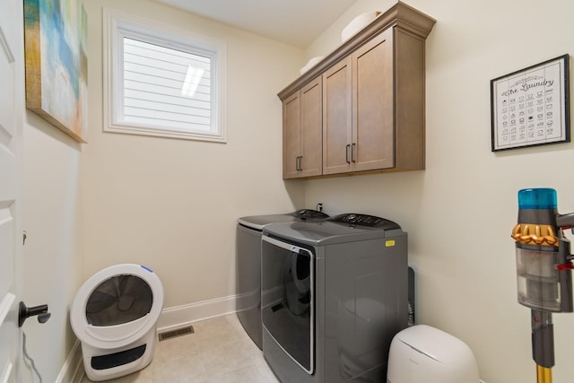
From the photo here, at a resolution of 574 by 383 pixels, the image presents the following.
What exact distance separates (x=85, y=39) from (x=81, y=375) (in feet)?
7.96

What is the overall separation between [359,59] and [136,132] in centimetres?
191

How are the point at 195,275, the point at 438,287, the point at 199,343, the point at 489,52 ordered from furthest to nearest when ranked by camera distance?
the point at 195,275, the point at 199,343, the point at 438,287, the point at 489,52

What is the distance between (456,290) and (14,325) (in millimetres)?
1945

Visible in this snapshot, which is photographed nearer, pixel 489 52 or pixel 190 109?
pixel 489 52

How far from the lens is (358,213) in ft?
6.91

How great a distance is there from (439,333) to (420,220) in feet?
2.20

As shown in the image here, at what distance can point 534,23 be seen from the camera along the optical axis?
3.92ft

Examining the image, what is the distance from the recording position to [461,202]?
1488 millimetres

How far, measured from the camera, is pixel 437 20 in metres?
1.60

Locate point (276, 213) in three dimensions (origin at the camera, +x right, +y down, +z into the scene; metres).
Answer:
(-0.12, 0.25, 2.81)

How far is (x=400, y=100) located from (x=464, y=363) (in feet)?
4.71

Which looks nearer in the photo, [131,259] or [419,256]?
[419,256]

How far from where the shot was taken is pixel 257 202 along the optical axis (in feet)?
8.86

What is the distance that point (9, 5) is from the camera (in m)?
0.64

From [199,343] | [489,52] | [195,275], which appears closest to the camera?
[489,52]

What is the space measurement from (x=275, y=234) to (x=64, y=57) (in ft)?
5.22

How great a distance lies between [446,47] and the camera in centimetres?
155

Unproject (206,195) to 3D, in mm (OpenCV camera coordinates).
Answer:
(-788, 44, 2459)

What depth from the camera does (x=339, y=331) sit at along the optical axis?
4.42ft

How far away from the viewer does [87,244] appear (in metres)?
2.02

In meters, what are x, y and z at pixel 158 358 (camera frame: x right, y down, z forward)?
(-0.95, 1.23, 1.85)

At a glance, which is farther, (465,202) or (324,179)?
(324,179)
